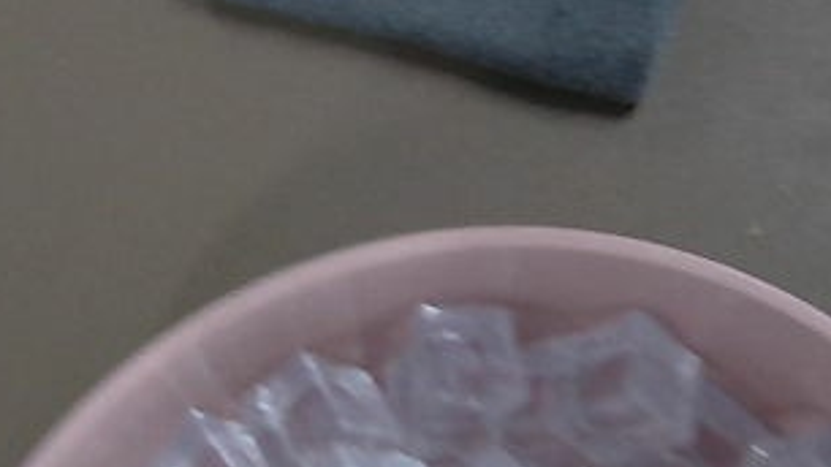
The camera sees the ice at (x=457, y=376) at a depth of 246 mm.
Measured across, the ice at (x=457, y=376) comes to 27 mm.
